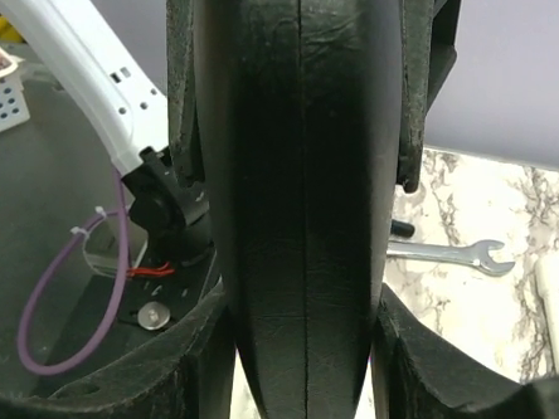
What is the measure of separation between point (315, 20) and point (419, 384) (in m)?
0.054

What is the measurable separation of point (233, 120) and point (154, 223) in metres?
0.404

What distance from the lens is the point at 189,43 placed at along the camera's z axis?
0.102 metres

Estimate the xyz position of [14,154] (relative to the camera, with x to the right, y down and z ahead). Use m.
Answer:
(-0.323, -0.067, 0.639)

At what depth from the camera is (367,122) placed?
0.072 metres

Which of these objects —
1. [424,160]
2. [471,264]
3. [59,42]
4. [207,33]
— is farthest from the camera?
[424,160]

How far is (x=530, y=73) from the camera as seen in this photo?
614 millimetres

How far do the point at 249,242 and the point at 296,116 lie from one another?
0.024 meters

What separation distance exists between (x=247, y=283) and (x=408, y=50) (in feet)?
0.183

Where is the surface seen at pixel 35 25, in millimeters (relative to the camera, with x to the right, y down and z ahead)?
(-184, -140, 399)

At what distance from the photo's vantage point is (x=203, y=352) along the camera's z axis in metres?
0.092

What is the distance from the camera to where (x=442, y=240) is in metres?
0.564

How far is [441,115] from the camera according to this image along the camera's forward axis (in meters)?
0.685

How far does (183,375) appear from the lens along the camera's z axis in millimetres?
82

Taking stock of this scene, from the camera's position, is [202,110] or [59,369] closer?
[202,110]

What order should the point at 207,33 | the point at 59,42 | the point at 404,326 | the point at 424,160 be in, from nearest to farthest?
the point at 207,33, the point at 404,326, the point at 59,42, the point at 424,160

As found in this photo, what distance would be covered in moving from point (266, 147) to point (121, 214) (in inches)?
15.93

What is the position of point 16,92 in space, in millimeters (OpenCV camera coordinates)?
(-322, -144, 647)

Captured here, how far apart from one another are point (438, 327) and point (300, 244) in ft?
1.467

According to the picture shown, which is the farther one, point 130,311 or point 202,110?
point 130,311

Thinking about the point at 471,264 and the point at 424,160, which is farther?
the point at 424,160

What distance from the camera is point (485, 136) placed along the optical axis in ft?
2.279

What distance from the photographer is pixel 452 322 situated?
490mm
